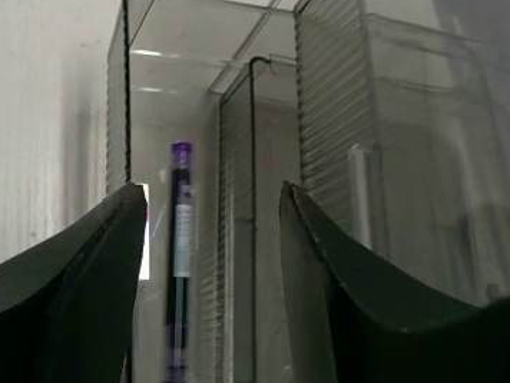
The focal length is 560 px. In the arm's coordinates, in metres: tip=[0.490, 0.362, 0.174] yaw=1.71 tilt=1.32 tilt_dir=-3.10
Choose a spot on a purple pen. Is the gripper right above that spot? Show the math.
Purple pen: pixel (175, 273)
Spot straight below the gripper: (114, 282)
Gap right in the image ≈ 0.029 m
Gap up in the image ≈ 0.006 m
Image right, in the arm's axes = (cos(yaw), sin(yaw)) = (cos(1.71), sin(1.71)) = (-0.139, 0.990)
Image up, in the arm's axes = (-sin(yaw), cos(yaw)) = (-0.990, -0.139)
Move = gap right × image right + gap up × image up = 0.029 × (-0.139, 0.990) + 0.006 × (-0.990, -0.139) = (-0.010, 0.028) m
Target = tip + move = (0.490, 0.362) + (-0.010, 0.028) = (0.480, 0.390) m
Distance to move = √((-0.010)² + 0.028²) = 0.030 m
Lined up (within 0.02 m)? 0.030 ≥ 0.02, so no
